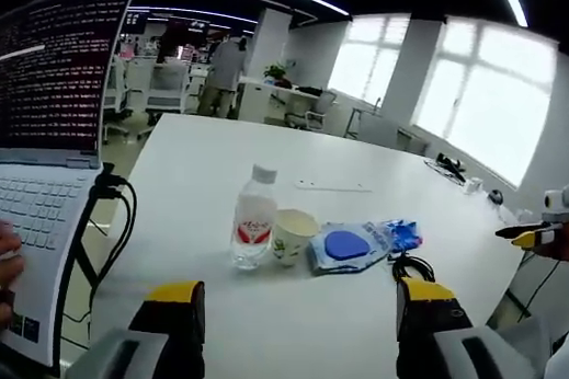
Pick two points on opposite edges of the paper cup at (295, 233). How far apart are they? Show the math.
Real size ≈ 9.4 cm
Edges: (292, 265), (298, 210)
Size in pixels = √((298 - 292)² + (265 - 210)²) = 55 px
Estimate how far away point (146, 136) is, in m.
2.450
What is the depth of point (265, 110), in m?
3.393
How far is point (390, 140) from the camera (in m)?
2.017
